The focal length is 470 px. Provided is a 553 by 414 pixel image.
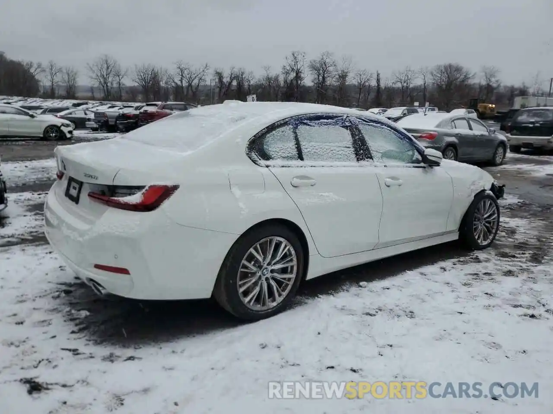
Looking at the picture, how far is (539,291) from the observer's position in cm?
398

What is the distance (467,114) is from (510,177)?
2548 millimetres

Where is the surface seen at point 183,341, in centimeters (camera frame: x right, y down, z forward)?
(-60, 88, 308)

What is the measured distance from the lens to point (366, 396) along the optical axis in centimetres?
253

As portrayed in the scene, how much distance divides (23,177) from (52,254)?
19.4ft

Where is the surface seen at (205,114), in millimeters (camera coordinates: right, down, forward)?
(-581, -762, 3871)

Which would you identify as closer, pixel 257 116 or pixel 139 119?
pixel 257 116

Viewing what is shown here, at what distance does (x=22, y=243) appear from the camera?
16.5 feet

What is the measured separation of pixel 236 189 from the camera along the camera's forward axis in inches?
122

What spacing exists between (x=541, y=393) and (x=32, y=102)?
68616mm

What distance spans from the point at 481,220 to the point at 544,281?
3.40ft

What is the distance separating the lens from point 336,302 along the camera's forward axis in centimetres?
369

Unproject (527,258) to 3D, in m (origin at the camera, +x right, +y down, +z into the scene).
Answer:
(2.63, 0.54, 4.96)

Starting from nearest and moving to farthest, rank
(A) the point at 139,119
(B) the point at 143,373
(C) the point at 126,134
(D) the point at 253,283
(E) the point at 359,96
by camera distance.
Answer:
(B) the point at 143,373, (D) the point at 253,283, (C) the point at 126,134, (A) the point at 139,119, (E) the point at 359,96

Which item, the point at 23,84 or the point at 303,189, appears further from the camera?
the point at 23,84

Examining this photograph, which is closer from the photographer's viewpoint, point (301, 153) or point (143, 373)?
point (143, 373)

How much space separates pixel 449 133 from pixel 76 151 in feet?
31.9

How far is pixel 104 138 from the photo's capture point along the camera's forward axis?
21625 millimetres

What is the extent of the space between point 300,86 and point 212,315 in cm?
5182

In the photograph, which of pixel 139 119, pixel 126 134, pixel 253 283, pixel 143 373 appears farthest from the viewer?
pixel 139 119

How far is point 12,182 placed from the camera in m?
8.99

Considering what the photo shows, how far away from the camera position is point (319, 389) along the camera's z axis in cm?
258

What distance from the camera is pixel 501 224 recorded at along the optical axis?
6461 millimetres
